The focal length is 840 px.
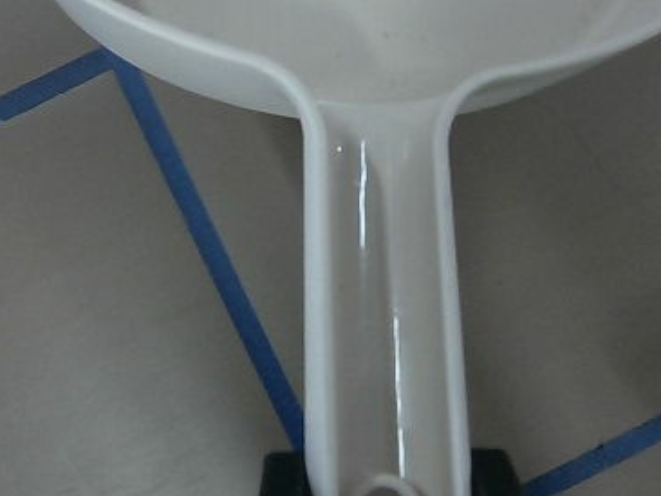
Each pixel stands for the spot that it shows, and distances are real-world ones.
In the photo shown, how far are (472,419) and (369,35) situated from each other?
0.607 feet

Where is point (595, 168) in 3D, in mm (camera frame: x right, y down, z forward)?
(111, -33, 351)

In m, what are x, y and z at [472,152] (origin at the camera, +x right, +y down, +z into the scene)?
(0.059, -0.040, 0.349)

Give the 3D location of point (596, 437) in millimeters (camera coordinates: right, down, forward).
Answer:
(111, 79, 356)

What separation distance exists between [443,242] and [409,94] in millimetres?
84

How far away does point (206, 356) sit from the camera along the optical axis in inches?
13.76

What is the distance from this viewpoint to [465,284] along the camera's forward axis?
35.2cm

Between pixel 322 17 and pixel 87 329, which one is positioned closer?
pixel 322 17

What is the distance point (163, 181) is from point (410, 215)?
0.654 feet

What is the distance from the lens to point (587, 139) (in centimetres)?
35.0

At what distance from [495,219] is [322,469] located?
8.78 inches

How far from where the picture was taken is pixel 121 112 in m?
0.34

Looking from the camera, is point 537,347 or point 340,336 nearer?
point 340,336

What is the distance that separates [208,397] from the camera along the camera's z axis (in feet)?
1.15

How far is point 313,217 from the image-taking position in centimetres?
16.0

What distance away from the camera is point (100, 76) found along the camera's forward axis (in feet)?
1.12

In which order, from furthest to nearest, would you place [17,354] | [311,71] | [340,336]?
[17,354], [311,71], [340,336]

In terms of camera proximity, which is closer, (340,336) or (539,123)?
(340,336)

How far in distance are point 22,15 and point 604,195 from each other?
0.25m

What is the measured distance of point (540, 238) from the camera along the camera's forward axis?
351 millimetres

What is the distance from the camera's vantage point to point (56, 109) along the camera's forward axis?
1.124ft

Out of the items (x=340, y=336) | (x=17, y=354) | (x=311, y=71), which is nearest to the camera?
(x=340, y=336)
